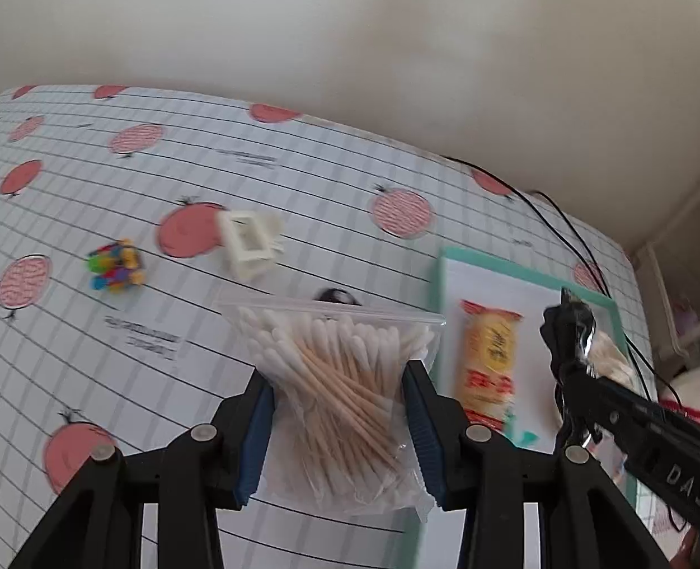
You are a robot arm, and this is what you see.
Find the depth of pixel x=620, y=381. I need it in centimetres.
23.0 centimetres
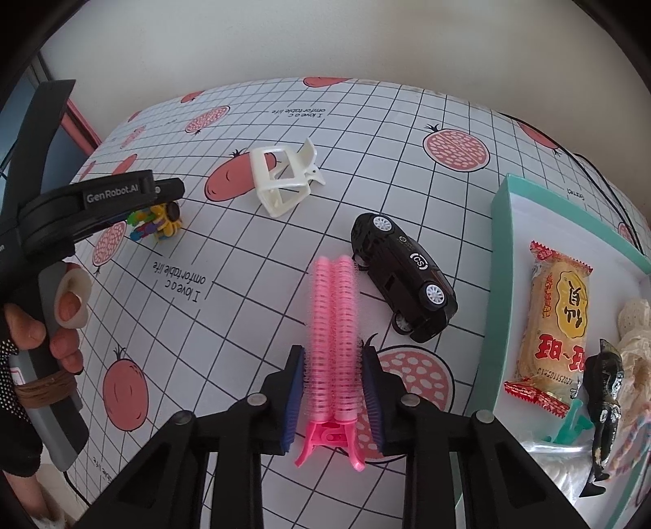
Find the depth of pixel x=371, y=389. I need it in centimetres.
8.9 centimetres
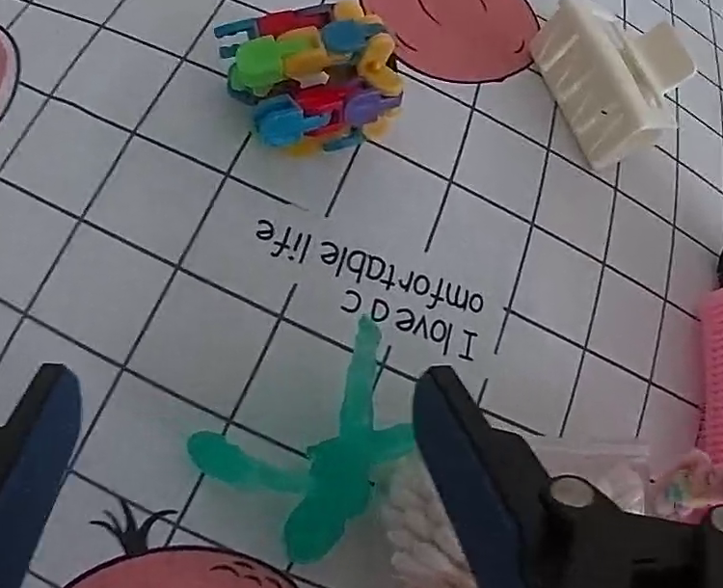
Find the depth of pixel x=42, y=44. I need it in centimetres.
15.0 centimetres
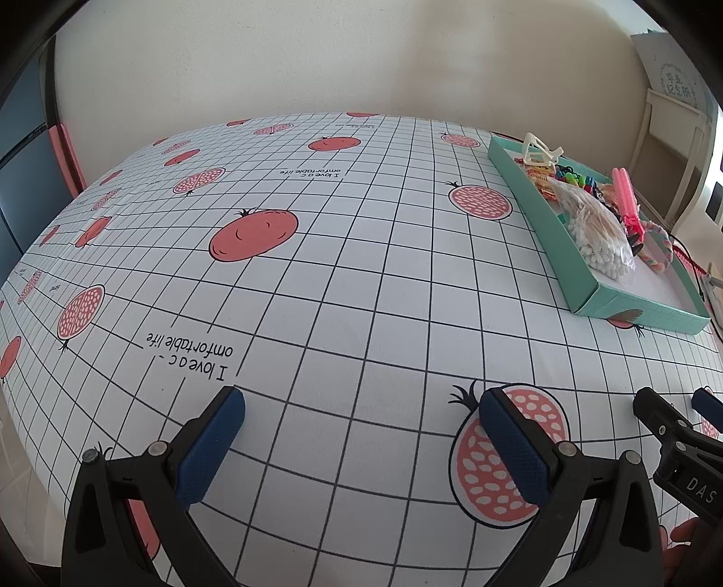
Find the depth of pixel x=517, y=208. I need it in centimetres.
22.3 centimetres
